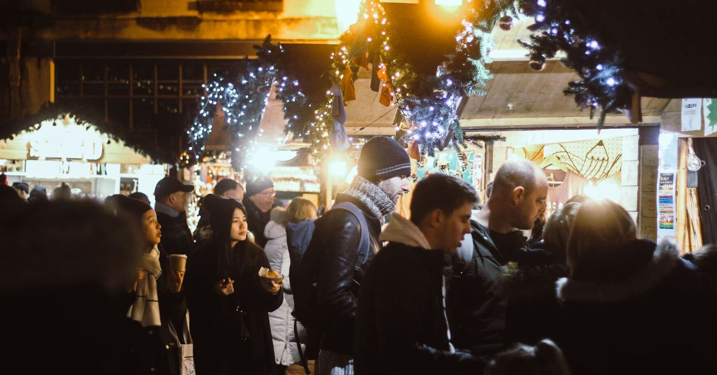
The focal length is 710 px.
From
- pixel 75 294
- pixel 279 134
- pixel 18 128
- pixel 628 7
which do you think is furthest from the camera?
pixel 18 128

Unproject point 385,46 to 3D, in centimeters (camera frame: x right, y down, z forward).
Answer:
(21, -108, 548)

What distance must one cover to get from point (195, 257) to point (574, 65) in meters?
3.49

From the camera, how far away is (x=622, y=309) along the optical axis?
2.81 meters

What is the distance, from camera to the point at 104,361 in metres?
2.24

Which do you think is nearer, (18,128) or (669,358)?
(669,358)

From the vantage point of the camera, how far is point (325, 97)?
7.79m

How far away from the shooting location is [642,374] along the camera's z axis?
2756 millimetres

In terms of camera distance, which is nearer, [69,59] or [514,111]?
[514,111]

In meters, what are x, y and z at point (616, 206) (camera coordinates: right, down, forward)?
(1.15, 0.08, 3.20)

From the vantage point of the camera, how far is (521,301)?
3.19m

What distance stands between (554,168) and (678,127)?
2.09 m

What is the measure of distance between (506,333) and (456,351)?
25 cm

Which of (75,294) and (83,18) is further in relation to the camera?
(83,18)

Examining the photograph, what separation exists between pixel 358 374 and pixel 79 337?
1459 mm

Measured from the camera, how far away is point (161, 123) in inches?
613

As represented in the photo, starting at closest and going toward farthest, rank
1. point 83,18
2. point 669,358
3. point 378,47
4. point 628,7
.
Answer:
1. point 669,358
2. point 628,7
3. point 378,47
4. point 83,18

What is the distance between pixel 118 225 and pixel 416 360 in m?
1.37

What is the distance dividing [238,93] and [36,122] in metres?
4.12

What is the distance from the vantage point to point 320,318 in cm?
420

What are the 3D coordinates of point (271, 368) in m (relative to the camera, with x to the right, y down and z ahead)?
(-0.69, 1.43, 5.63)

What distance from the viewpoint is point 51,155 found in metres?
11.8

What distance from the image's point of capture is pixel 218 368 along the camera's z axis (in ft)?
18.0
